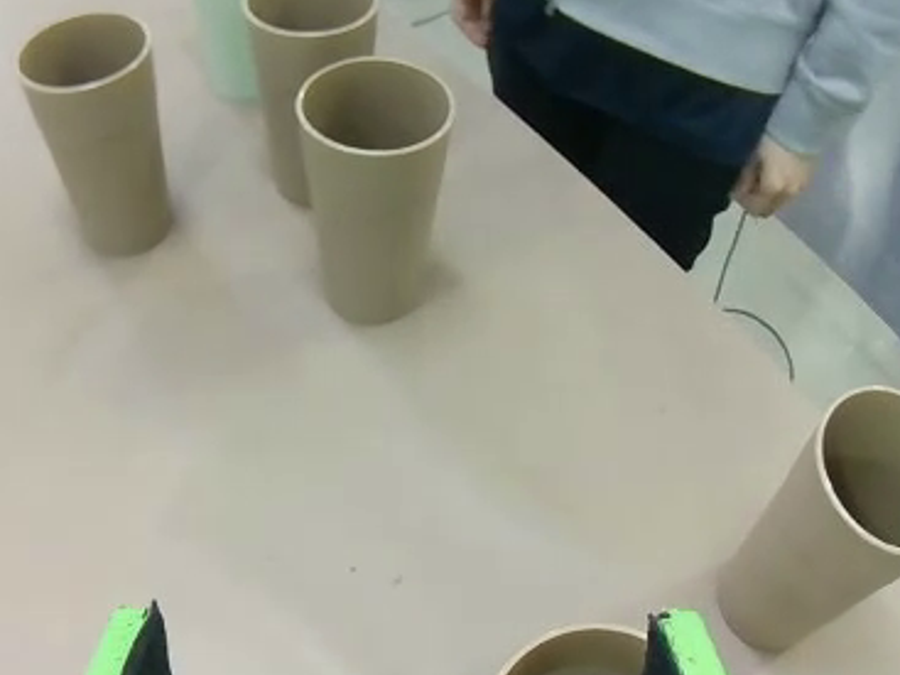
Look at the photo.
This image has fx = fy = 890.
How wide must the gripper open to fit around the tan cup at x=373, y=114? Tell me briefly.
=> About 7.3 centimeters.
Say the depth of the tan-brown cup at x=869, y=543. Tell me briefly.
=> 32.9 centimeters or so.
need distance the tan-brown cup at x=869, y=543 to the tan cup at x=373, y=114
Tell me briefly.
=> Roughly 37.0 centimeters.
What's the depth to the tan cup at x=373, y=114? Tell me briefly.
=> Estimated at 53.0 centimeters.
